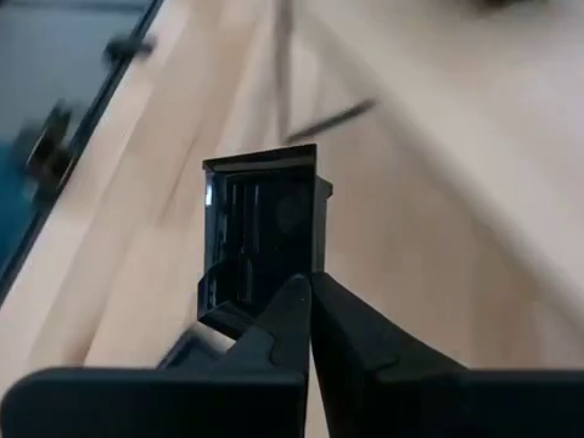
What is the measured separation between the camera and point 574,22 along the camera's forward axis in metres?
0.24

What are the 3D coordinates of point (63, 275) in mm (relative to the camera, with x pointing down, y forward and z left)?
(48, 323, 194)

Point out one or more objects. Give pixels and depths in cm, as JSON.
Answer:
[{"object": "square black plate", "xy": [265, 225], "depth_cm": 13.4}]

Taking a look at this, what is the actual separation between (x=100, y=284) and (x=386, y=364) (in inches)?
12.28

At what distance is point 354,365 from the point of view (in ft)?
0.22

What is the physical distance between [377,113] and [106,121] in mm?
287

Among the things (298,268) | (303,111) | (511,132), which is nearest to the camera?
(298,268)

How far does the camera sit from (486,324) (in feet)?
0.97

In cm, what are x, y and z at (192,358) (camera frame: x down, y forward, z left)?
(10.2, 28.6, 7.3)

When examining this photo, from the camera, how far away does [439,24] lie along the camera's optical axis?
0.24 metres

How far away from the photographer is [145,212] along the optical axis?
0.35m

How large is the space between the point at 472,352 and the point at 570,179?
6.00 inches

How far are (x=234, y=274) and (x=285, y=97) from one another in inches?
12.62

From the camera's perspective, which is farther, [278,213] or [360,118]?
[360,118]

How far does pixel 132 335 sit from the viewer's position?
0.971 feet

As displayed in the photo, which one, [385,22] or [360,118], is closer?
[385,22]

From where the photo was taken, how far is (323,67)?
44.3cm

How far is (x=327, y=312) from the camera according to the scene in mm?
83
